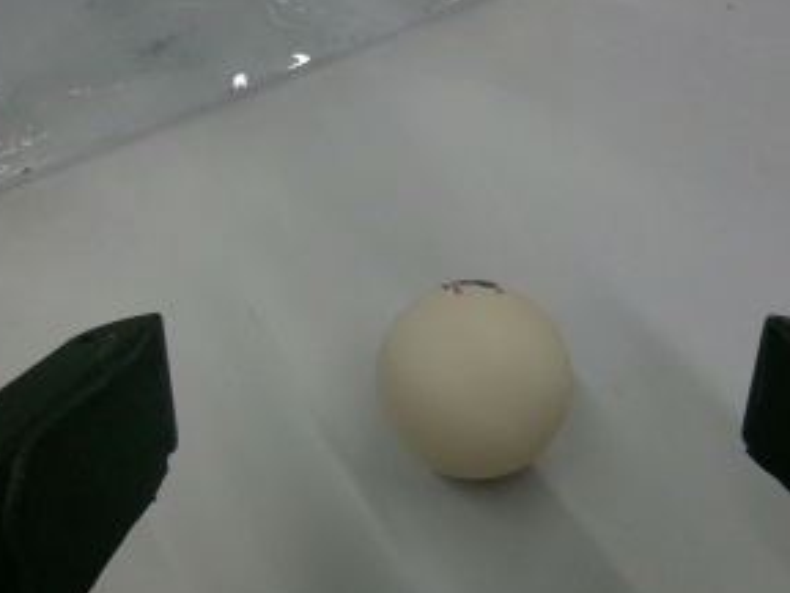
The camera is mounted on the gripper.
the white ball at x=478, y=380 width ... 37 millimetres
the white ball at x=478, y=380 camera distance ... 106 millimetres
